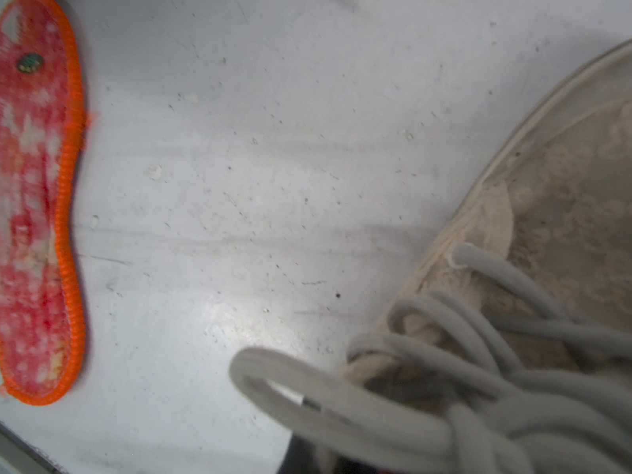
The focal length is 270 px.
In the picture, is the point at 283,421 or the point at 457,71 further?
the point at 457,71

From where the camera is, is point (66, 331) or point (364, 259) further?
point (66, 331)

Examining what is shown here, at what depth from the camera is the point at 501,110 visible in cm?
12.9

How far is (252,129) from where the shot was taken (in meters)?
0.152

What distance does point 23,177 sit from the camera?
0.162 m

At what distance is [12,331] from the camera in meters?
0.163

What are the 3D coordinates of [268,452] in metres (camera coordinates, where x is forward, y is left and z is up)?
(0.141, 0.025, -0.105)

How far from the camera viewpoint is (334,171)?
14.2 centimetres

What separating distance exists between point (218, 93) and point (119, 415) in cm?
18.2

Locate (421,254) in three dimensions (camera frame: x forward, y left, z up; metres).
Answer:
(0.132, -0.053, -0.008)

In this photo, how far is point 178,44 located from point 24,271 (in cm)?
15.3

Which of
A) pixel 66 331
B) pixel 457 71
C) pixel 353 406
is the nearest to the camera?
pixel 353 406

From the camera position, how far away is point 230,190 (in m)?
0.152

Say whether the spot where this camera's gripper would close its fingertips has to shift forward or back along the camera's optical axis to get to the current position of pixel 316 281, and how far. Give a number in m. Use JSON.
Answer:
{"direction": "forward", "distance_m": 0.046}

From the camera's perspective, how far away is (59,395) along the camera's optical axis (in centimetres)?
15.8

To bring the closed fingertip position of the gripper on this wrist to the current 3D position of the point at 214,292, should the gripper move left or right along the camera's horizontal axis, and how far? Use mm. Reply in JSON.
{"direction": "left", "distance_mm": 61}

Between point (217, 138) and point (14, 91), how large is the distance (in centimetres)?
13.5

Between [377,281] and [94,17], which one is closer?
[377,281]

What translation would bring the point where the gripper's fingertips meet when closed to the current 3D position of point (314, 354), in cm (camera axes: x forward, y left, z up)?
(4.4, 0.6, -0.7)

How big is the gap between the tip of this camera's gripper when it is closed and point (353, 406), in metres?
0.038

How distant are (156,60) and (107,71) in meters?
0.034

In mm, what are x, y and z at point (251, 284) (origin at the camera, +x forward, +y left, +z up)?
(147, 35, -24)

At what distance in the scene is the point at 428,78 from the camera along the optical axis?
13.6 cm

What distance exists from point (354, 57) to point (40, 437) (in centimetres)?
27.5

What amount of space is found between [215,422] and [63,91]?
202mm

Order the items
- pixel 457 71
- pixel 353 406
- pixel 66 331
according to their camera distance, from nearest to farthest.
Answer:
pixel 353 406
pixel 457 71
pixel 66 331

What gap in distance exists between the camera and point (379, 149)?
0.139m
